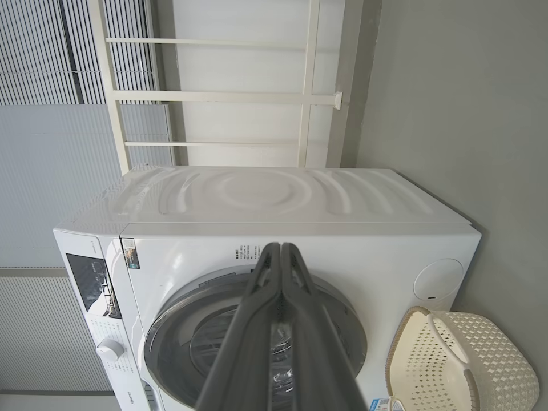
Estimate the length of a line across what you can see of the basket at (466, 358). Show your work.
Actual size ≈ 25.8 cm
Edge pixels: (387, 358), (524, 358)
Apparent size = 524 - 387 = 137 px
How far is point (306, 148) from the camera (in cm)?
114.4
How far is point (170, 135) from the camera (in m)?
1.191
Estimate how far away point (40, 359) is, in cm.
185.3
